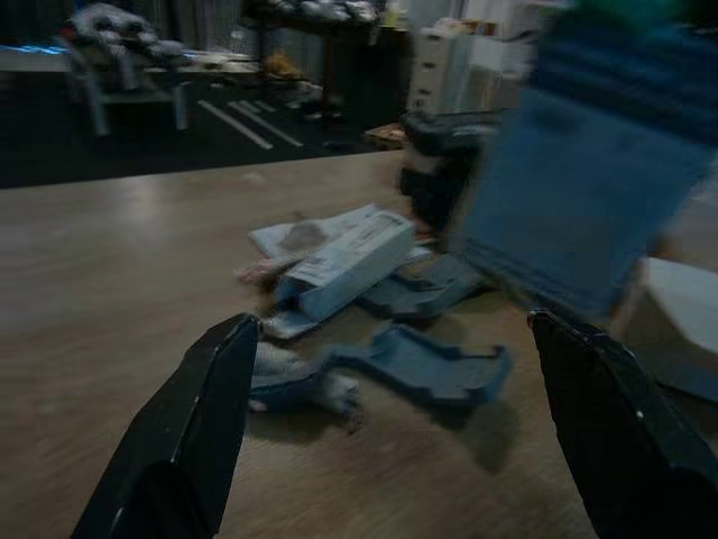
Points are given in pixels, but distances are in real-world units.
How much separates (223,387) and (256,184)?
18.48 inches

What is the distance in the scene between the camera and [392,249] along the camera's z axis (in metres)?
0.368

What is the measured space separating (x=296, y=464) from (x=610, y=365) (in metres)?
0.186

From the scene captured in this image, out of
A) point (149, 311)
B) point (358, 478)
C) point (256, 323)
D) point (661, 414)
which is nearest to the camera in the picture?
point (661, 414)

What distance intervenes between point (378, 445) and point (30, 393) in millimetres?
190

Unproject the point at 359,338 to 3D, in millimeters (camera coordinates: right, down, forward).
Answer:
(-3, 48, 320)

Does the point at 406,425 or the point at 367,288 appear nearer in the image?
the point at 406,425

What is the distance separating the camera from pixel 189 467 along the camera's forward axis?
2.62 inches

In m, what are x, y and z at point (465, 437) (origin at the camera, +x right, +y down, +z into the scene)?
(0.056, 0.093, 0.255)

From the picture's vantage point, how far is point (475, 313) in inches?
14.10

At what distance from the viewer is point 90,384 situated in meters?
0.259

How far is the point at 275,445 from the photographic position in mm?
235

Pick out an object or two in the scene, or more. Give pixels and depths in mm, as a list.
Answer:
- small crumpled scrap (298,389): 249 mm
- white labelled box (348,261): 337 mm

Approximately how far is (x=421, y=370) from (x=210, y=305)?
0.518ft

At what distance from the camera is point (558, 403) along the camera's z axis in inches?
3.79

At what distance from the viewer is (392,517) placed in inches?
8.30

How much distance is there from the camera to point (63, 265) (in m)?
0.350

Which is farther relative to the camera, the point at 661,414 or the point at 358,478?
the point at 358,478
